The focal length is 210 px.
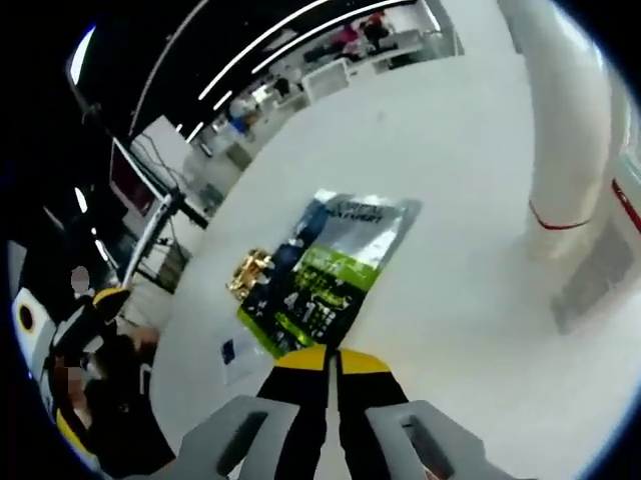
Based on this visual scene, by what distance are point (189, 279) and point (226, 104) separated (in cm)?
449.6

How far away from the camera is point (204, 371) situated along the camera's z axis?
0.574 ft

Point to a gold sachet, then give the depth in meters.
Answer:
[251, 269], 0.229 meters

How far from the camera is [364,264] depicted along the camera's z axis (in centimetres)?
14.9

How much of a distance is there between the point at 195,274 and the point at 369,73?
2203 mm

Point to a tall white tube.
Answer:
[564, 130]

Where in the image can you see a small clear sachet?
[235,352]

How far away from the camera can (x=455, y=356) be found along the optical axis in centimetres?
8.5

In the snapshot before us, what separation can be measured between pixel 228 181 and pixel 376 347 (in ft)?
11.456

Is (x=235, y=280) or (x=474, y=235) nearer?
(x=474, y=235)

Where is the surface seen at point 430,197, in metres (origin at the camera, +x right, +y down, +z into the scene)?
(0.076, -0.042, 0.154)

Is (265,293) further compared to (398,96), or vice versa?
(398,96)

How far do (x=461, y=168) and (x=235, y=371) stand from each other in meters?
0.270

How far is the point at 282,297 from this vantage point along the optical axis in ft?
0.566

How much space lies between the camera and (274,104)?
6.638 feet

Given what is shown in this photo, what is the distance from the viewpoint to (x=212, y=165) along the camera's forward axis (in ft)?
8.881

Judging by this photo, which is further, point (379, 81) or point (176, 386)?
point (379, 81)

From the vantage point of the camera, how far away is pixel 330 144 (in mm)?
333

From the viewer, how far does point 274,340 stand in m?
0.152

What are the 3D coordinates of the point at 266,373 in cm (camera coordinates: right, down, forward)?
(-5.2, 9.5, 13.7)
